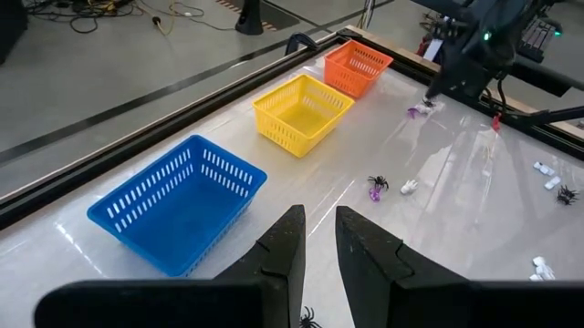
If every pixel's y were replaced by height minus y, which side would the black spider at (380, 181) land on, right or left? right
If you counted objects on each side of the photo's vertical midline, which side's count, left or right, would include the black spider? right
